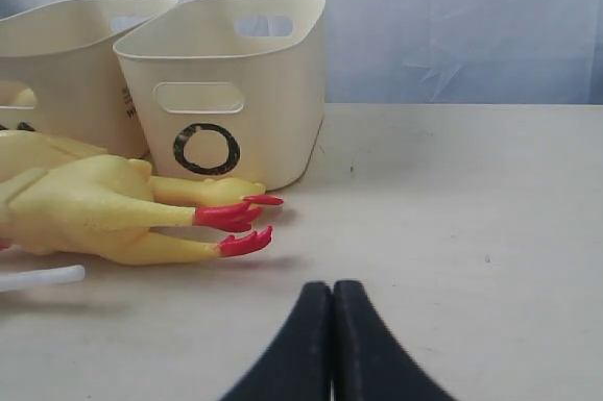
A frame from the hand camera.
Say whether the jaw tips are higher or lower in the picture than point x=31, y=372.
higher

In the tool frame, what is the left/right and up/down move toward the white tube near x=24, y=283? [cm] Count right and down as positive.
(-22.5, 13.5)

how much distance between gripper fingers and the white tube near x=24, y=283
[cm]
35.3

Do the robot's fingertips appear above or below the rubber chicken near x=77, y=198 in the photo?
below

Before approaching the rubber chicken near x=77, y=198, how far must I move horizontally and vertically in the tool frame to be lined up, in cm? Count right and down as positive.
(-18.4, 7.4)

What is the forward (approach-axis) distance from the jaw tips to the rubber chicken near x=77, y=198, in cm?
25.6

